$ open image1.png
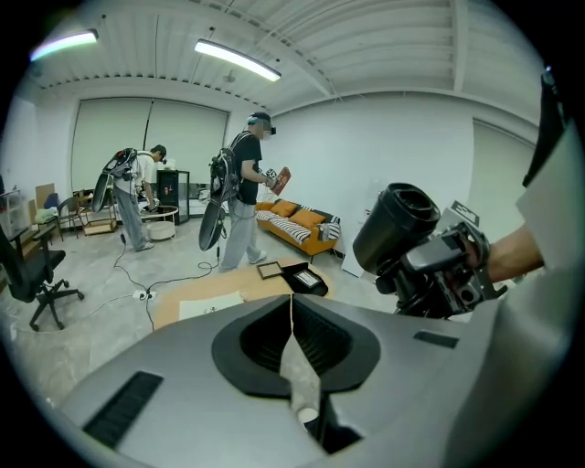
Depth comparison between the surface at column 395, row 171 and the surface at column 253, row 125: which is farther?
surface at column 395, row 171

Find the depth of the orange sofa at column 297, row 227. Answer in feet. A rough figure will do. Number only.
7

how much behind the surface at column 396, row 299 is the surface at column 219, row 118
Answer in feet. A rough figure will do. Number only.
4

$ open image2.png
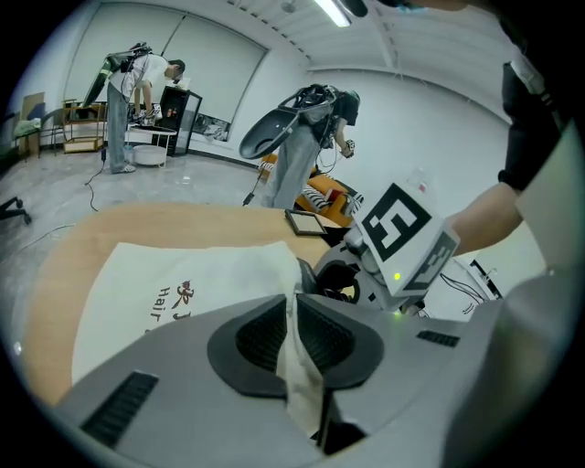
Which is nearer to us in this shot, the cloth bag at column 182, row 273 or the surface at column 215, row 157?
cloth bag at column 182, row 273

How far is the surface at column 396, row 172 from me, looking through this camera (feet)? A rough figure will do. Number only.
5

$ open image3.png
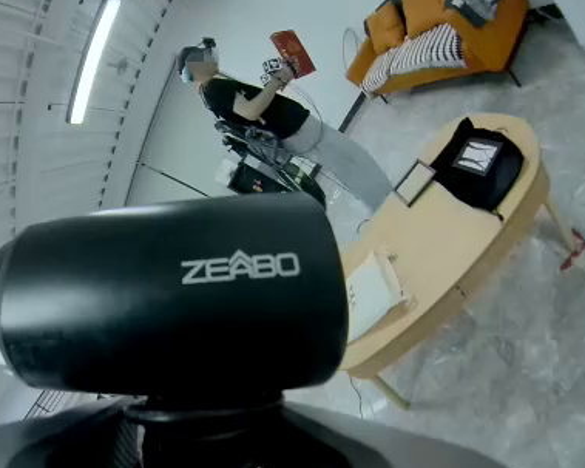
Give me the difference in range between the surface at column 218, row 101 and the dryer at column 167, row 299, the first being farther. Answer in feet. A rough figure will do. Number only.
4

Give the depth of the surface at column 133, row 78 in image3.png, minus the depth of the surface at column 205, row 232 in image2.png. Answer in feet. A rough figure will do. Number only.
7

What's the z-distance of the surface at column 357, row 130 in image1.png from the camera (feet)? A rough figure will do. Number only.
6

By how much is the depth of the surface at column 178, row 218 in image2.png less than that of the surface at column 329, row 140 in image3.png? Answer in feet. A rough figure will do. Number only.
3

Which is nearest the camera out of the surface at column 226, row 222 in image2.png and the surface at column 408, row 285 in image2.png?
surface at column 408, row 285 in image2.png

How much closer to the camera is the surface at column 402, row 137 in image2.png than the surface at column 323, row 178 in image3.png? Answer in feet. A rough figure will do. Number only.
6

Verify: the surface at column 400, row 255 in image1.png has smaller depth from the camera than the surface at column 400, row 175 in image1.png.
yes

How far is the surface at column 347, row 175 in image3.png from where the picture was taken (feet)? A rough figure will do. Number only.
5

